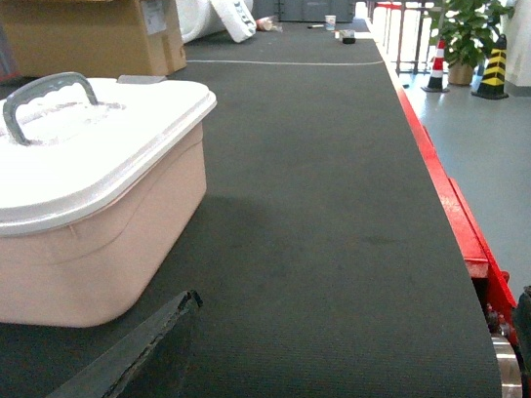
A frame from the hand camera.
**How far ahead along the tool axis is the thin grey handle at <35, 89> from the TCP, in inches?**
Looks like 11.5 inches.

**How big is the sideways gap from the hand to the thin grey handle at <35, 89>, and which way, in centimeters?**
Roughly 27.9 centimeters left.

